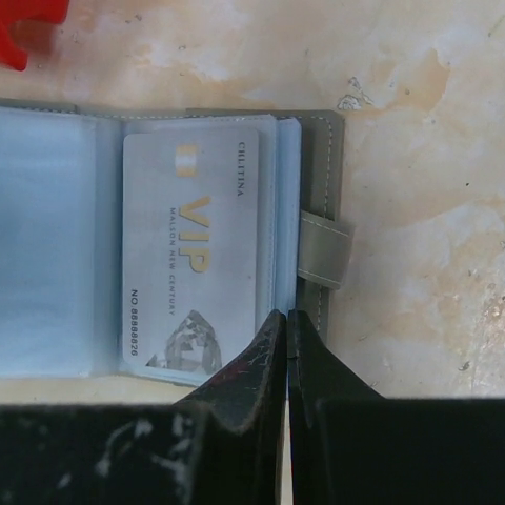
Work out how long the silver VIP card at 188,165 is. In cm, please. 8.6 centimetres
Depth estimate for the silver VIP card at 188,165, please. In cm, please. 15.8 centimetres
